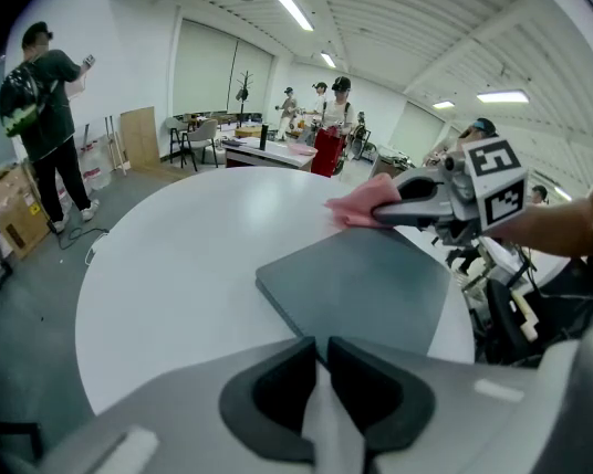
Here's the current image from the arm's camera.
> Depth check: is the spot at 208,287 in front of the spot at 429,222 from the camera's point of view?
yes
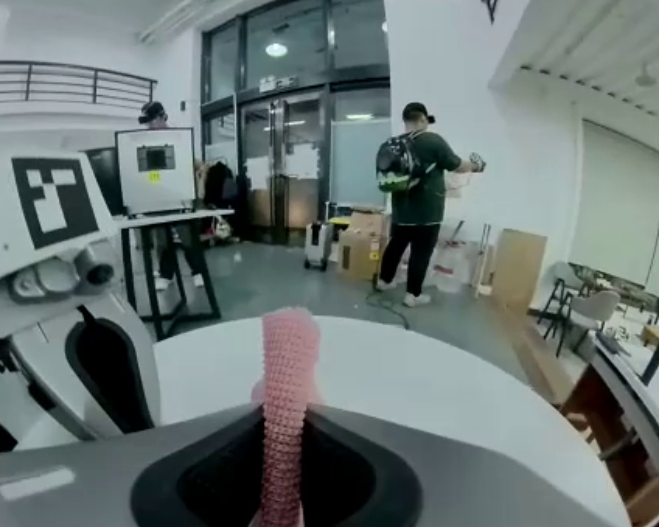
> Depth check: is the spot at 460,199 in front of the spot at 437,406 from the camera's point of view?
no
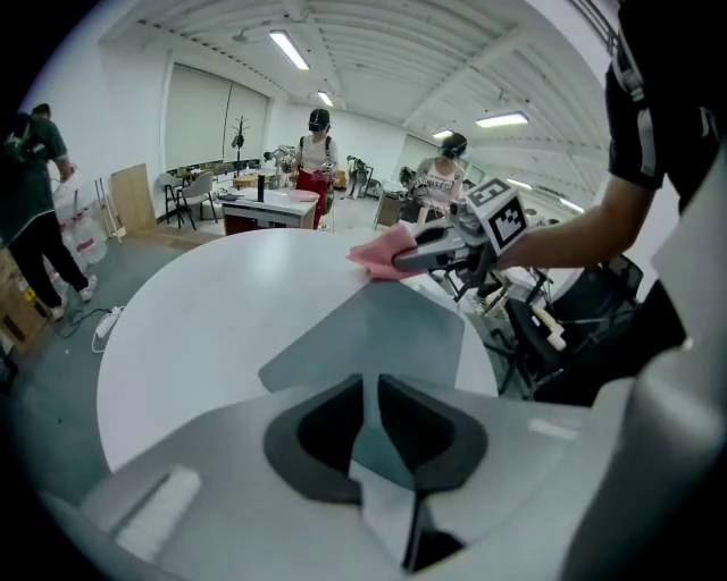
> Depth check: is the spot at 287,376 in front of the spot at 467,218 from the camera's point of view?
yes
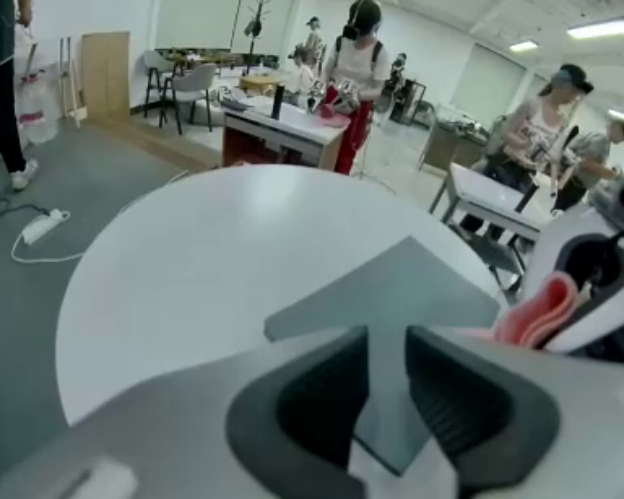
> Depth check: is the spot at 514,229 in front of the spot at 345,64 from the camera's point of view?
yes
